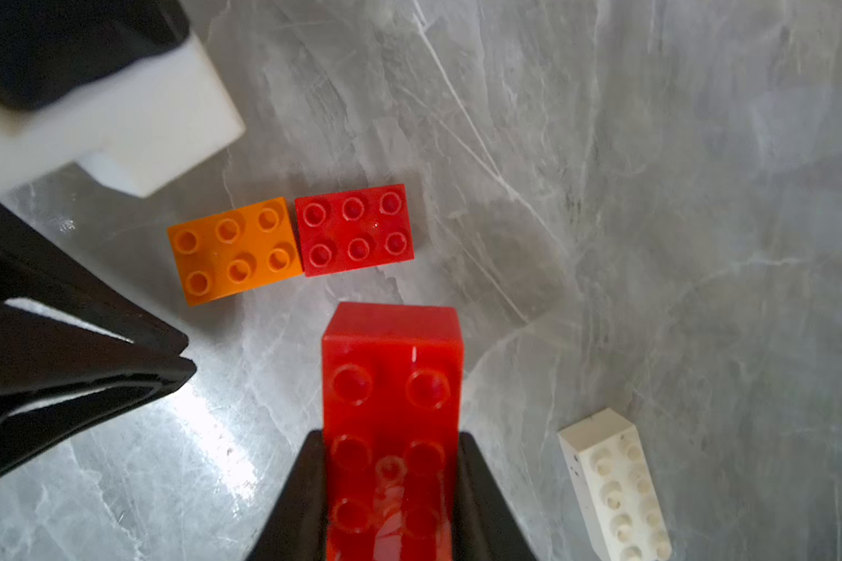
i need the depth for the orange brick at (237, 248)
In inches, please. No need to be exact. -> 6 inches
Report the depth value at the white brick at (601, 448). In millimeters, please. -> 176 millimeters
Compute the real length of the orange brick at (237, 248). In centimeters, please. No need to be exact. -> 5 centimeters
